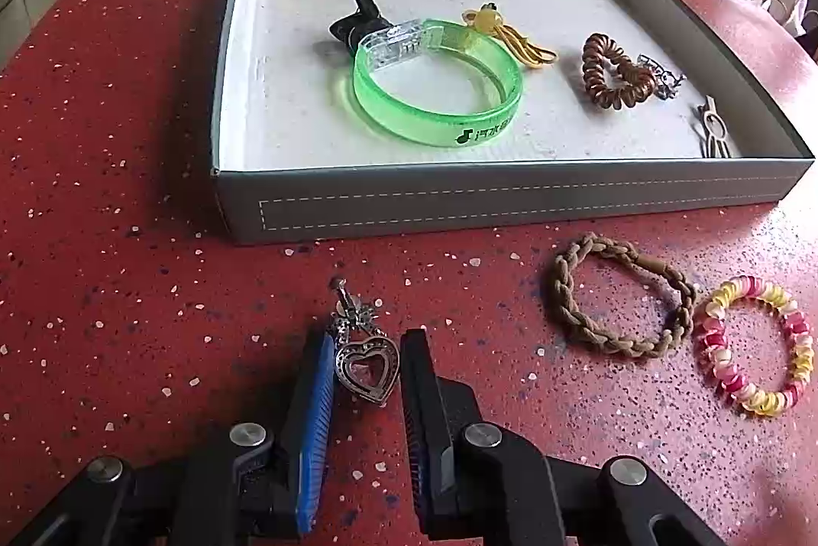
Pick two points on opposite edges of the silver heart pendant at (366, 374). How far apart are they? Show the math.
Actual size ≈ 1.8 cm
Endpoints: (366, 338), (366, 400)
Apparent size = 400 − 338 = 62 px
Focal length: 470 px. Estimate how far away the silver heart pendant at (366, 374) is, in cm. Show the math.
Depth = focal length × actual size / apparent size = 470 × 1.8 / 62 = 13.6 cm
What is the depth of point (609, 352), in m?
0.138
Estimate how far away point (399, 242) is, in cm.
16.2
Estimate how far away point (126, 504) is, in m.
0.060
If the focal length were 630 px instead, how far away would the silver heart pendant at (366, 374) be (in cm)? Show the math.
Depth = focal length × actual size / apparent size = 630 × 1.8 / 62 = 18.3 cm
